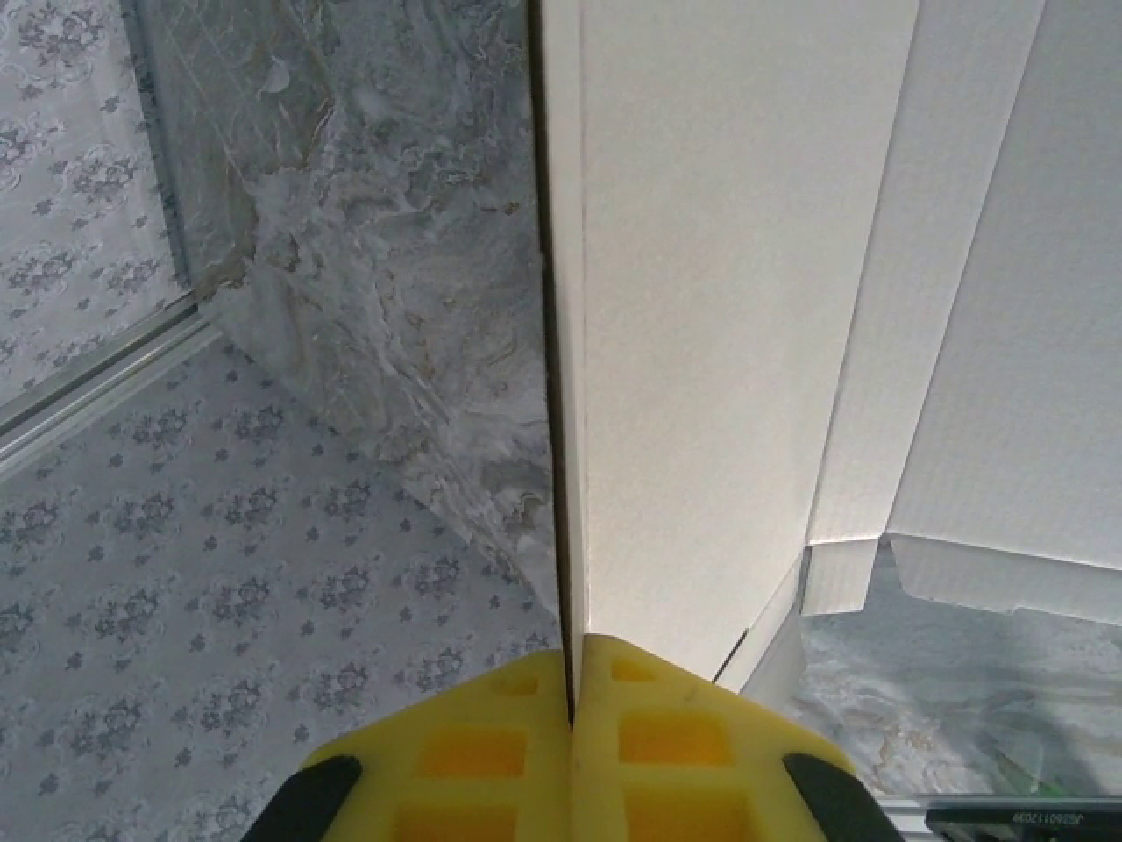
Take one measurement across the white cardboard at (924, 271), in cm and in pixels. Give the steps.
Actual size ≈ 2.7 cm
Endpoints: (868, 256), (958, 280)
Size in pixels = √((958 - 868)² + (280 - 256)²) = 93 px
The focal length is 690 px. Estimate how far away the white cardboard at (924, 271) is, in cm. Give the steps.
Depth = focal length · actual size / size in pixels = 690 · 2.7 / 93 = 20.0 cm
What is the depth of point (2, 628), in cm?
53.2
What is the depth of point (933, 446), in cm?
22.0
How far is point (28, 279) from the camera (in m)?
0.506
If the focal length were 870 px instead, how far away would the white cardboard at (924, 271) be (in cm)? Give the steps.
Depth = focal length · actual size / size in pixels = 870 · 2.7 / 93 = 25.3 cm
